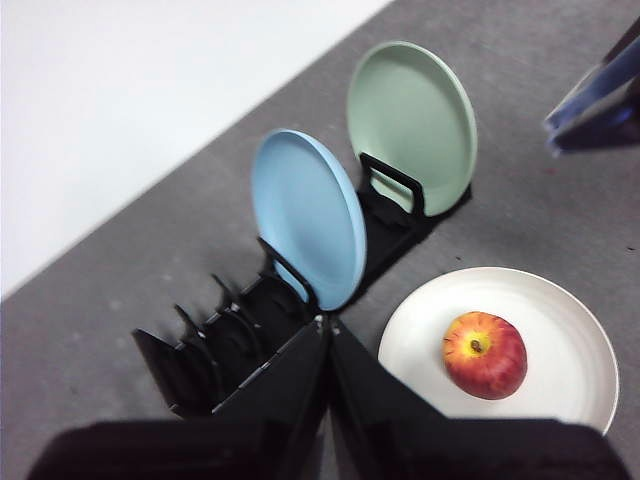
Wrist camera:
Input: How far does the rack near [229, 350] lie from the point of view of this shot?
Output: Maybe 0.522 meters.
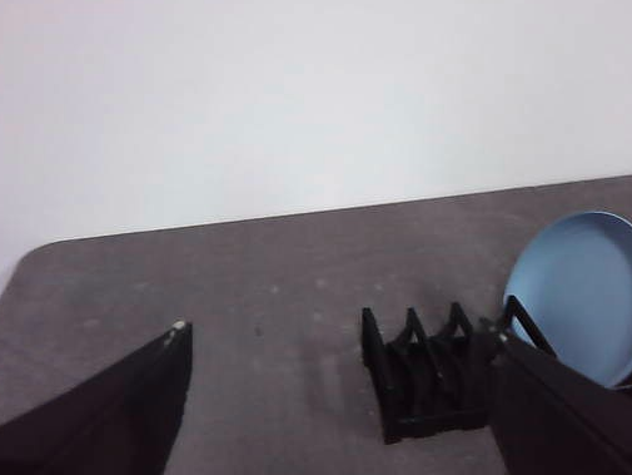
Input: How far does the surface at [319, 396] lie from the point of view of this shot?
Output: Maybe 0.630 meters.
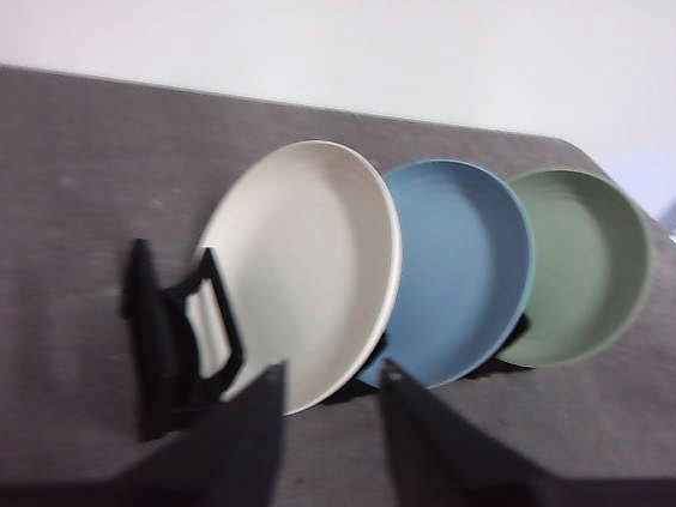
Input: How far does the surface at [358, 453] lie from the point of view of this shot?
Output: Maybe 0.431 meters.
